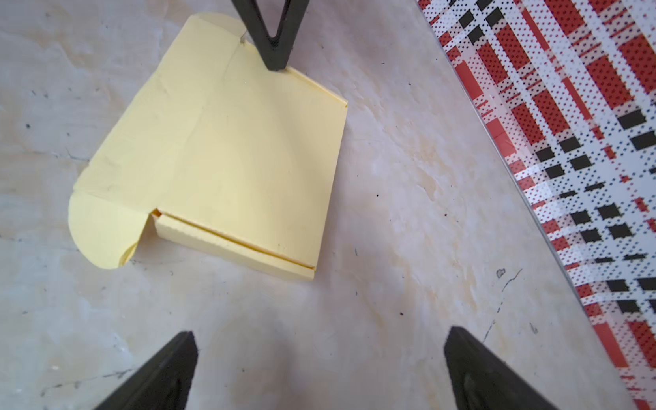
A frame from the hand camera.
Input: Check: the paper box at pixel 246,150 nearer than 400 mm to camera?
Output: Yes.
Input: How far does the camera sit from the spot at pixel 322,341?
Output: It's 211 mm away.
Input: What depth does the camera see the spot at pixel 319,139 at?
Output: Maybe 217 mm.
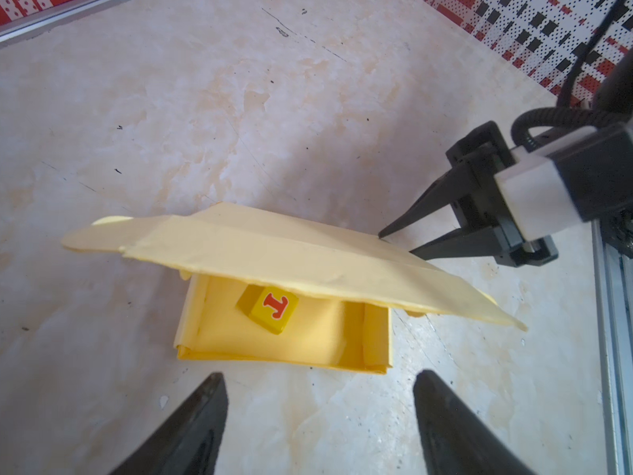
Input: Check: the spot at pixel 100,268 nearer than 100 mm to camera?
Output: No.
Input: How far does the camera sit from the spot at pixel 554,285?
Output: It's 339 mm away.
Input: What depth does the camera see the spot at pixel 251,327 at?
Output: Maybe 220 mm.
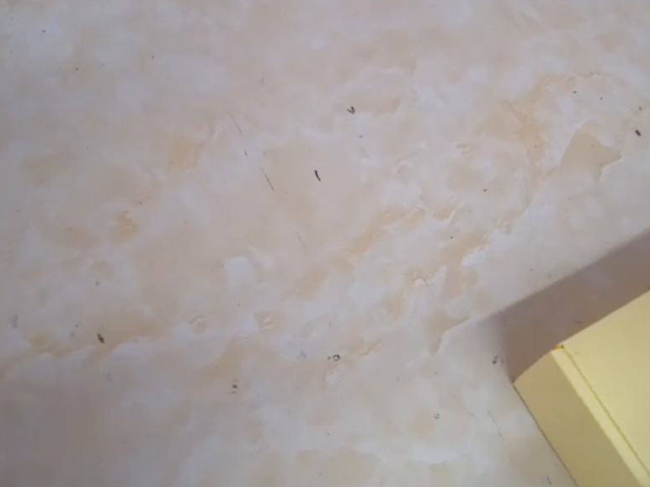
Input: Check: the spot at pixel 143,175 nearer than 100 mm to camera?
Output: No.
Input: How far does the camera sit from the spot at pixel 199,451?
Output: It's 228 mm away.
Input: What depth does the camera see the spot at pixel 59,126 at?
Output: Maybe 302 mm.
